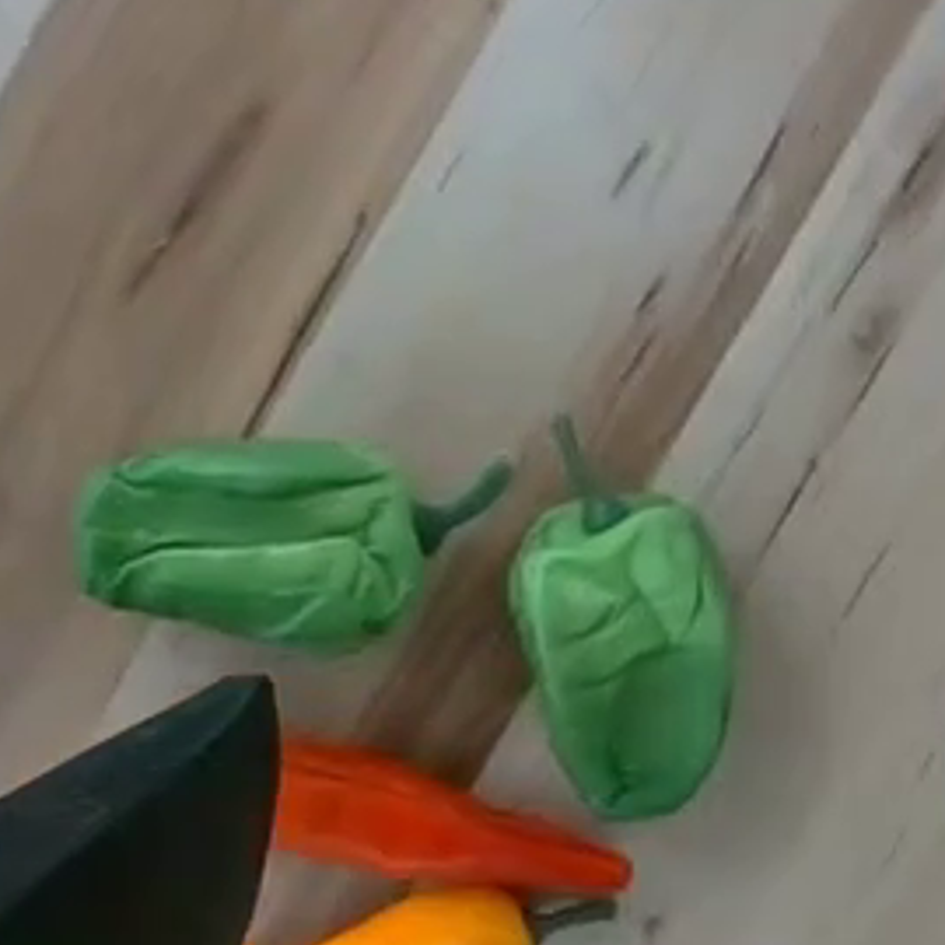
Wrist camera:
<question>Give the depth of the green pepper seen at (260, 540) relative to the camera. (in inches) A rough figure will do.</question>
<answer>5 inches.</answer>
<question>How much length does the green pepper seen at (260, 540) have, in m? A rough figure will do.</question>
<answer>0.04 metres.</answer>
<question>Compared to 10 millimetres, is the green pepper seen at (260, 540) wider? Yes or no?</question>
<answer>Yes.</answer>
